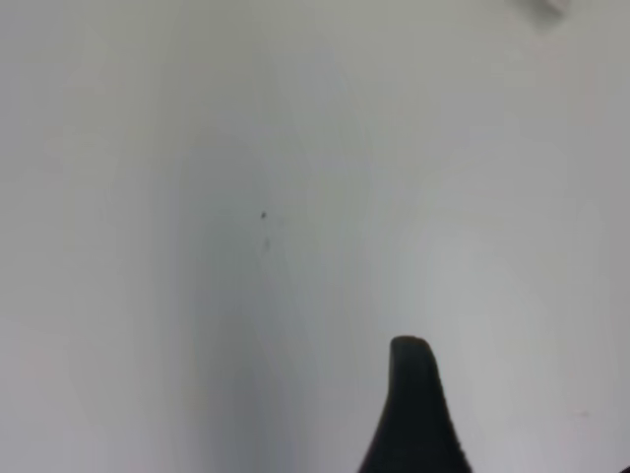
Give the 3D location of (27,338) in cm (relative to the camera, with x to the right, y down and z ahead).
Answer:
(-22.0, 7.1, 45.5)

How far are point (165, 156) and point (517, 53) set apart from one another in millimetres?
279

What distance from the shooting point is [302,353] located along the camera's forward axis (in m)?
0.441

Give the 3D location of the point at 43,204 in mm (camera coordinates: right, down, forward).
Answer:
(-214, -30, 468)

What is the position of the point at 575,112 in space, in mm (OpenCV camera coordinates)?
(189, -98, 453)

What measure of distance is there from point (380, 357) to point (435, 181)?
13.7 centimetres

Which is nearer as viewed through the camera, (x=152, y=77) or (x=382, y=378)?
(x=382, y=378)

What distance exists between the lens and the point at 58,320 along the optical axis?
17.92 inches

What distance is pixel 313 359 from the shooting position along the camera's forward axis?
440mm

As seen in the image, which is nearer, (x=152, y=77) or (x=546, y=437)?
(x=546, y=437)

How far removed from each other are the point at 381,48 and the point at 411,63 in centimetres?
2.6

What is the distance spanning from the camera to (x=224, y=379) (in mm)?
441

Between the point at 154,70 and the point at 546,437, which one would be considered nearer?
the point at 546,437

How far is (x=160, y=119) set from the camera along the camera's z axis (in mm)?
472

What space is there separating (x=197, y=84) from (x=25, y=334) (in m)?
0.230

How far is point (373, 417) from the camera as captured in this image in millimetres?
432

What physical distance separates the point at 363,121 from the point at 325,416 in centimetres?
22.1

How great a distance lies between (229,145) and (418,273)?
0.174m

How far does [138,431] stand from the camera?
0.441 metres

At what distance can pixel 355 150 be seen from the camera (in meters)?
0.459

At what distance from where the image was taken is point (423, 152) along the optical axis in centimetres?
45.6
